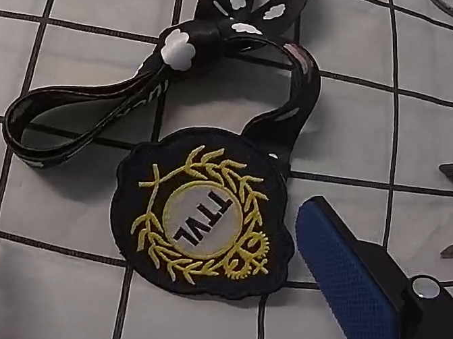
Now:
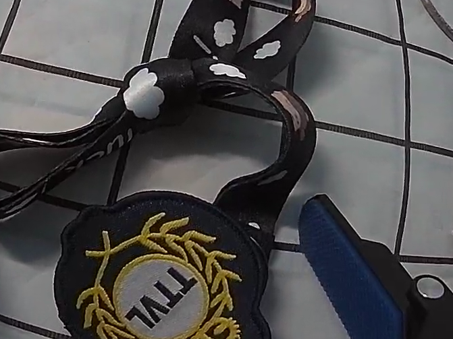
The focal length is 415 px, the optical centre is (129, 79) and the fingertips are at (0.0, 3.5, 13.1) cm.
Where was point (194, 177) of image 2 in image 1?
[223, 116]
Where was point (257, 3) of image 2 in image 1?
out of view
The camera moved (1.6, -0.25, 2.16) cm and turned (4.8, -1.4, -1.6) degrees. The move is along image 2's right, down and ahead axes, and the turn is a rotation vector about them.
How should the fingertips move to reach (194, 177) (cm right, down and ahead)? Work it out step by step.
In image 1: (223, 116)
Lens distortion: small
With the camera's turn undone = (223, 116) rotated by (-4.8, 1.4, 1.6) degrees = (233, 155)
Shift in x = 233 - 194 = 39 px
Pixels from centre = 233 - 129 = 104 px
Depth = (focal length * move right - pixels from centre * move ahead) / shift = (415 * 1.6 - 104 * 2.16) / 39 = (664 - 224.64) / 39 = 439.36 / 39 = 11.3 cm
Right of the camera = (x - centre x) * depth / focal length = (194 - 129) * 11.3 / 415 = 1.8 cm
Down from the camera = (y - centre y) * depth / focal length = (177 - 79) * 11.3 / 415 = 2.7 cm
Offset = (right, down, depth) - fingertips = (1.8, 2.7, 11.3) - (0.0, 3.5, 13.1) = (1.8, -0.8, -1.8) cm
Would the fingertips close on that exact spot? maybe
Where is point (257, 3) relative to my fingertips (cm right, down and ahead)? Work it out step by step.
In image 1: out of view, so can't triangulate
Estimated depth: about 13.6 cm
Right of the camera: about 4.4 cm
Down from the camera: about -2.6 cm
Offset = (right, down, depth) - fingertips = (4.4, -2.6, 13.6) - (0.0, 3.5, 13.1) = (4.4, -6.1, 0.5) cm
Would the fingertips close on that exact spot? no
